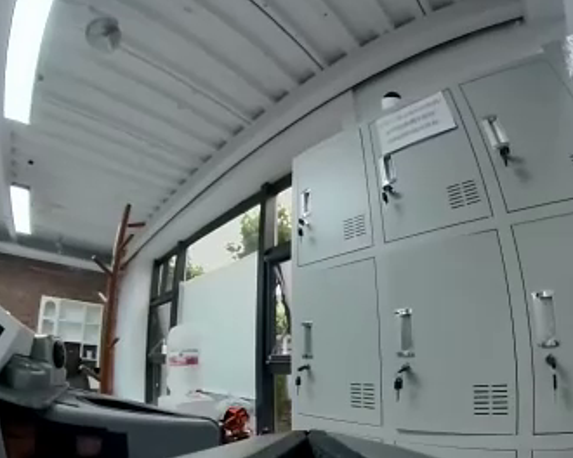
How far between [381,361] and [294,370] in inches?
10.92

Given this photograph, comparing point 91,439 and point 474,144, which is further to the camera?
point 474,144

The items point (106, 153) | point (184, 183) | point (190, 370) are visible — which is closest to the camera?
point (190, 370)

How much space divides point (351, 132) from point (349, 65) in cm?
105.3

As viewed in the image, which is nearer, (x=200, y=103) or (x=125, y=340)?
(x=200, y=103)

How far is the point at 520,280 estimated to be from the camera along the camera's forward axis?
39.3cm

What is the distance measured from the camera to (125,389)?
3.20 m

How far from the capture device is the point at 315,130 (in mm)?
1919

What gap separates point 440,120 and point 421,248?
14.57 inches

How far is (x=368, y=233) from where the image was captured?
2.238 feet

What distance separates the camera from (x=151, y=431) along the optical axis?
11.0cm

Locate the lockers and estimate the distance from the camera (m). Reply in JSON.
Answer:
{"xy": [481, 328], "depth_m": 0.406}

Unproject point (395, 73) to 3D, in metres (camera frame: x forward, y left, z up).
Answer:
(1.485, -0.617, 0.965)

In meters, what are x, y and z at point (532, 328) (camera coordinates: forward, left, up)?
(0.342, -0.456, -0.155)

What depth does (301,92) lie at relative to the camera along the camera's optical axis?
1853 mm

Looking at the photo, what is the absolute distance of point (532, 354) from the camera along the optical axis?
1.057ft

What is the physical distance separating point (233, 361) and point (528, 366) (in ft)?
6.82

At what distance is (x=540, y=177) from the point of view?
16.91 inches
